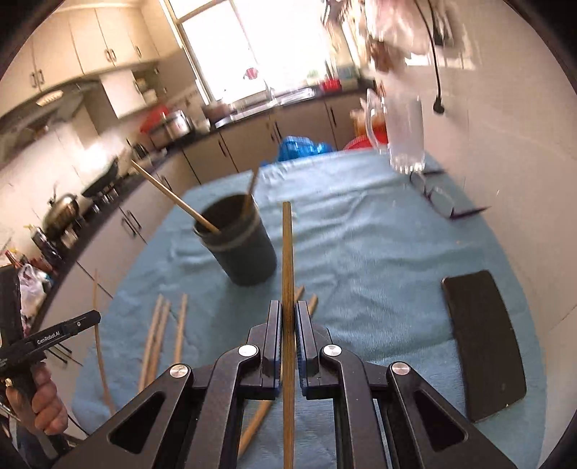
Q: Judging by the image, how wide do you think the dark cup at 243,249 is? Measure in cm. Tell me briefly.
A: Width-wise, the dark cup at 243,249 comes in at 7.0 centimeters.
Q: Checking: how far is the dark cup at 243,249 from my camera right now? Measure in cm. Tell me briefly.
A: From where the picture was taken, the dark cup at 243,249 is about 25.1 centimeters away.
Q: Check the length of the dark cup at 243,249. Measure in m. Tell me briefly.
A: At its longest, the dark cup at 243,249 measures roughly 0.123 meters.
